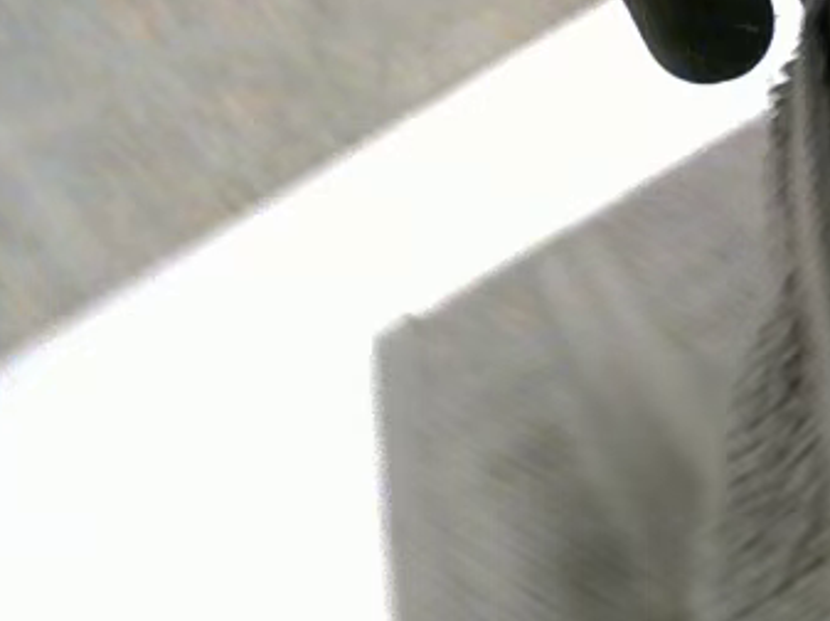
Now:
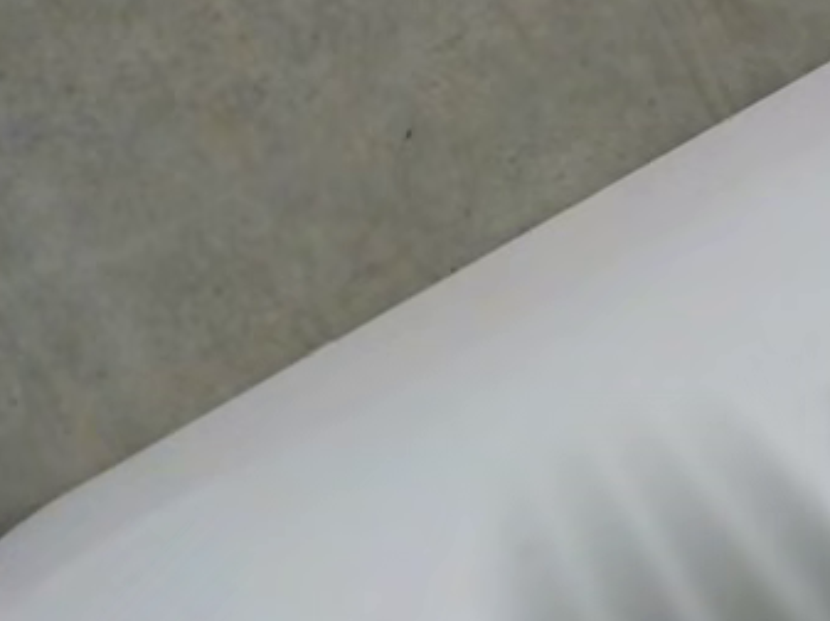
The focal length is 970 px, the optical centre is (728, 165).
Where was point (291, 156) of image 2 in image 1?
[202, 28]
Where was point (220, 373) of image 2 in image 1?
[152, 239]
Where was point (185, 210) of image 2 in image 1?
[101, 84]
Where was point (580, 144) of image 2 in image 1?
[491, 10]
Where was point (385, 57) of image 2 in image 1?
out of view
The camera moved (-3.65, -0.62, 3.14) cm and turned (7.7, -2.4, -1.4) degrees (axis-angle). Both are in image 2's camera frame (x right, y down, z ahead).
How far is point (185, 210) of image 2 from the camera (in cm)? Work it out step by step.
Same point in image 1: (101, 84)
Lens distortion: too large to triangulate
Estimated depth ~ 61.9 cm
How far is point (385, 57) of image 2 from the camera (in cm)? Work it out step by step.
Same point in image 1: out of view, so can't triangulate
Estimated depth ~ 64.8 cm
